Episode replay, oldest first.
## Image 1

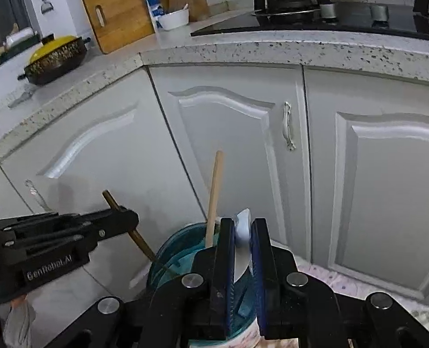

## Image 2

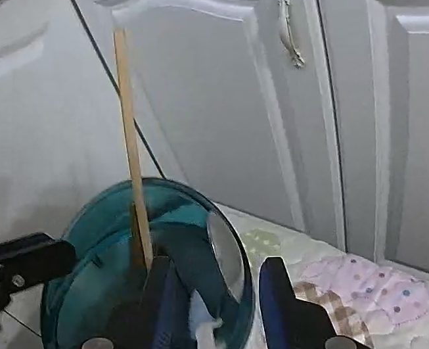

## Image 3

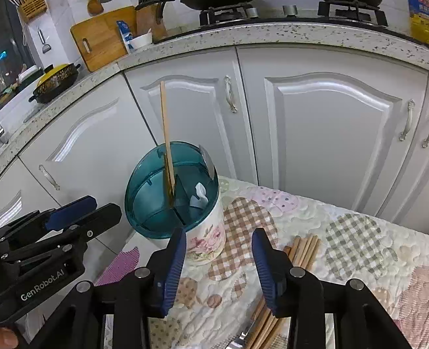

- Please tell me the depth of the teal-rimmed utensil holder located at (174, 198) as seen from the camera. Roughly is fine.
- 27cm
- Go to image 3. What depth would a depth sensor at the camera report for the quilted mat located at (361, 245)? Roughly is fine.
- 23cm
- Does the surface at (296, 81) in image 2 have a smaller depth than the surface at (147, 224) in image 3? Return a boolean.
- false
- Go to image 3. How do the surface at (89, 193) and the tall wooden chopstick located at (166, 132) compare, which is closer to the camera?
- the tall wooden chopstick located at (166, 132)
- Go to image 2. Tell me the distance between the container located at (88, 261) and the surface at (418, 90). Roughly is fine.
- 38cm
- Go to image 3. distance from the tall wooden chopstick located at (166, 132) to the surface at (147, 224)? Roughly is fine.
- 12cm
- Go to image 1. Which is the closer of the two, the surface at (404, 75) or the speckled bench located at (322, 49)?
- the surface at (404, 75)
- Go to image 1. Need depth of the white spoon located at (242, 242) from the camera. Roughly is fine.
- 11cm
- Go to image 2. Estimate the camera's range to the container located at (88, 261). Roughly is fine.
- 23cm
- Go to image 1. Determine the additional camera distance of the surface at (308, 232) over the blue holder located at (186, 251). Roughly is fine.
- 40cm
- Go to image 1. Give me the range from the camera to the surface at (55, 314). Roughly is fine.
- 64cm
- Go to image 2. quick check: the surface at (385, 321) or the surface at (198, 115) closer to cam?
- the surface at (385, 321)
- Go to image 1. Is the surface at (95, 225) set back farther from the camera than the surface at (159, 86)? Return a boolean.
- false
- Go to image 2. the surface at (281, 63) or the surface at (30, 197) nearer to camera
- the surface at (281, 63)
